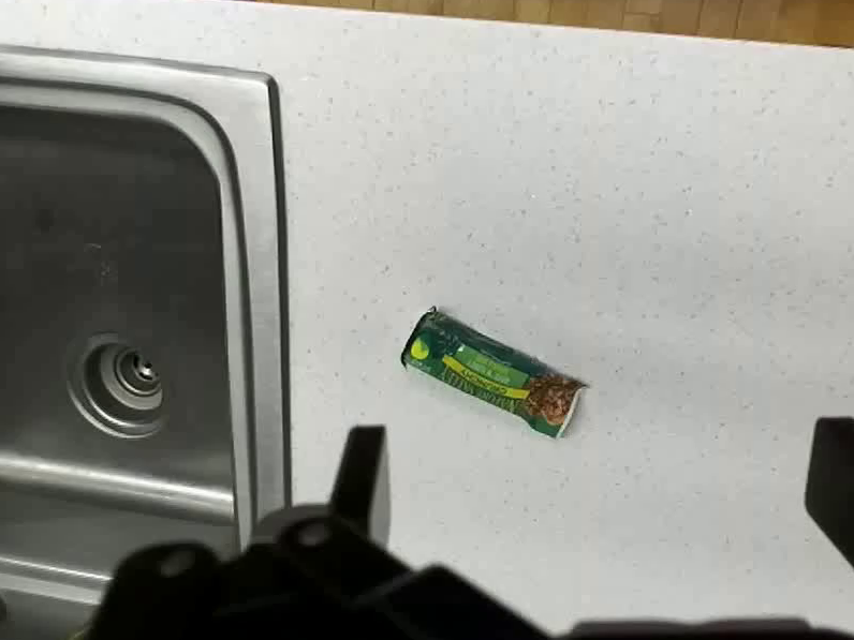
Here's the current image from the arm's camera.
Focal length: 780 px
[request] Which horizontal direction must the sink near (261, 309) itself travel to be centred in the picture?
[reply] right
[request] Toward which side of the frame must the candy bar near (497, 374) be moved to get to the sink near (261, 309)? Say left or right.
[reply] left
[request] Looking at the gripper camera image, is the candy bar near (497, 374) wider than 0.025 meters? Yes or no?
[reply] Yes
